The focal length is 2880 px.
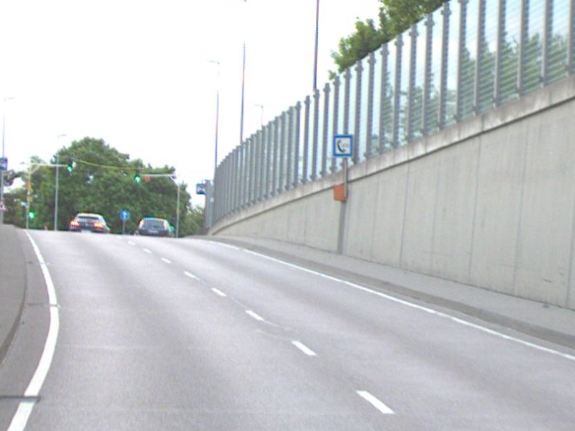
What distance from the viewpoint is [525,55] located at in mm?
55331

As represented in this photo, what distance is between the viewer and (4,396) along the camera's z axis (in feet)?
84.1

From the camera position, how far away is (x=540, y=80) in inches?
2079

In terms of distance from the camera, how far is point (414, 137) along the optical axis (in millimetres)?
69511

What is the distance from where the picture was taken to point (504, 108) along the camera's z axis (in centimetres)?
5738
